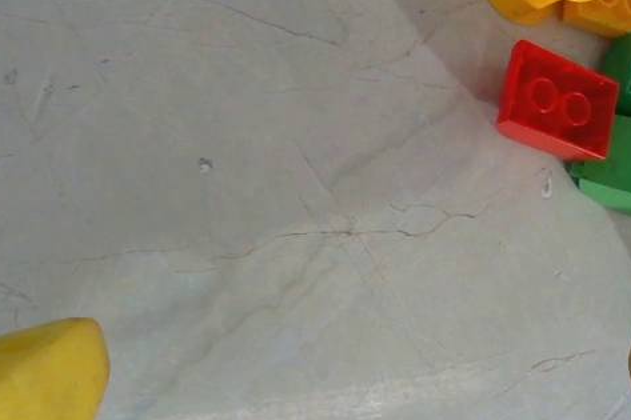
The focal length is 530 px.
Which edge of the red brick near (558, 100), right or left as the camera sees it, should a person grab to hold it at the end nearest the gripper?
left
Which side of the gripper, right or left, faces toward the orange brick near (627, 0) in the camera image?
right
